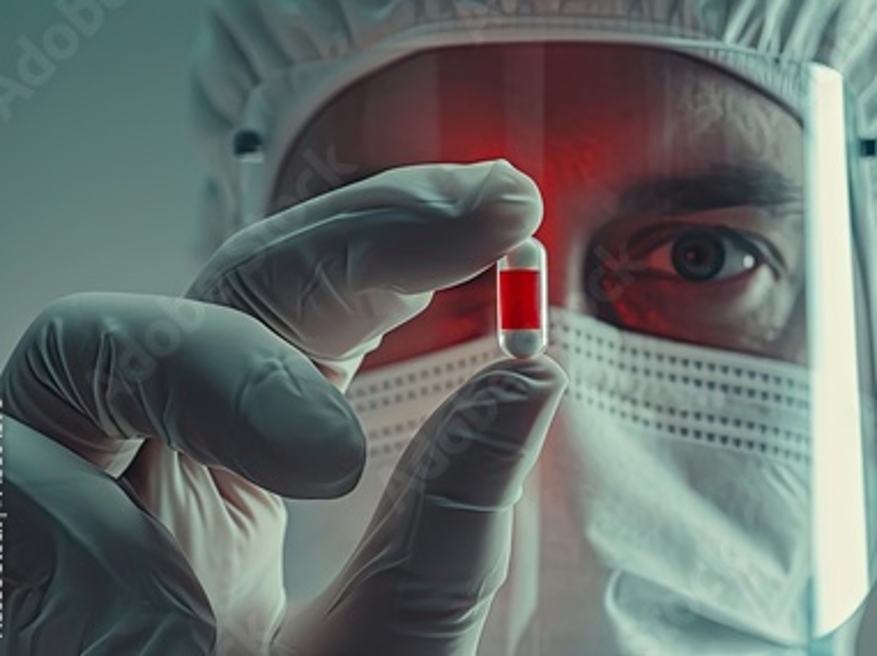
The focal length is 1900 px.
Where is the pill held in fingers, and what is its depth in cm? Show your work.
Location: (523, 300)
Endpoints: (521, 357), (523, 242)
Size in pixels = sqrt((523 - 521)^2 + (357 - 242)^2) = 115 px
Actual size ≈ 2.0 cm
Depth = focal length * actual size / size in pixels = 1900 * 2.0 / 115 = 33.0 cm
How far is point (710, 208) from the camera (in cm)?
35.5
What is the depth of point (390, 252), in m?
0.32
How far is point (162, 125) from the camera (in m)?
0.42
